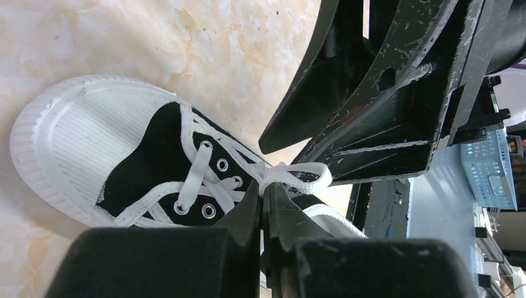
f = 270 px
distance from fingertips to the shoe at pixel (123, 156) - 0.077 metres
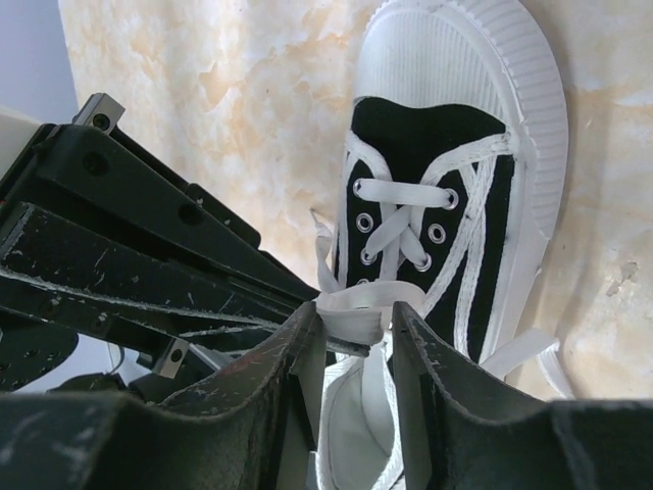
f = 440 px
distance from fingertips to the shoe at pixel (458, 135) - 0.078 metres
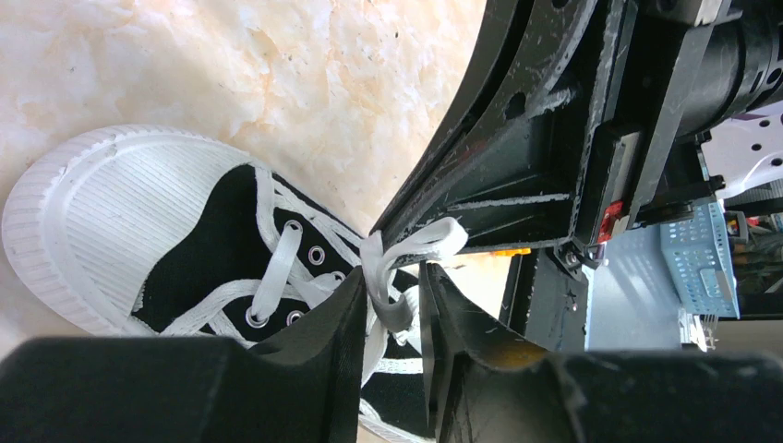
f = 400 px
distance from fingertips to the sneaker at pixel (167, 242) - 0.083 metres
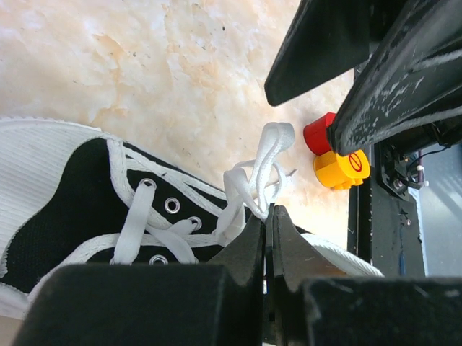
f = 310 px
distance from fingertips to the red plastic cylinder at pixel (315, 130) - 0.208 metres
